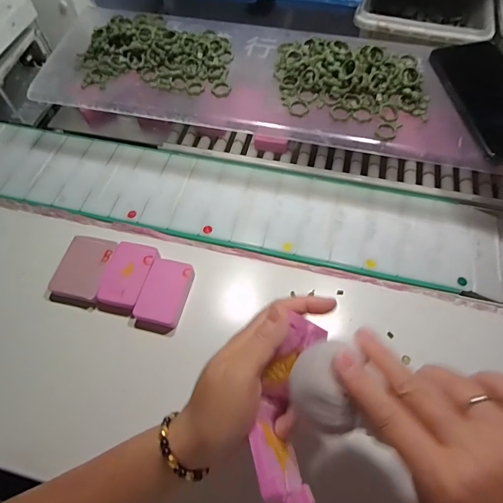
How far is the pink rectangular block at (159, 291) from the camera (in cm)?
39.9
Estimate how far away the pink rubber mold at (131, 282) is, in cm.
41.0
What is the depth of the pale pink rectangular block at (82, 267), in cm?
41.6
